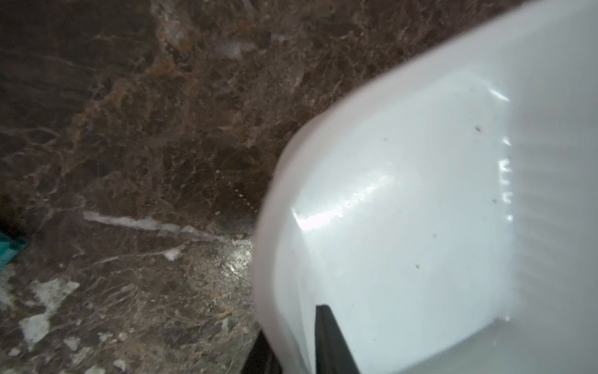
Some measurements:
Prompt: How far does the camera sit from the box wall at (421, 198), in cm?
Response: 13.0

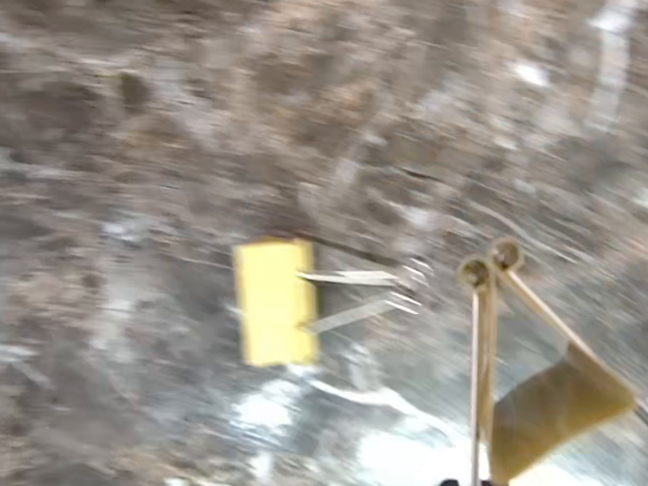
Prompt: How far does the camera sit from the surface at (481, 106), in cm?
Response: 23.2

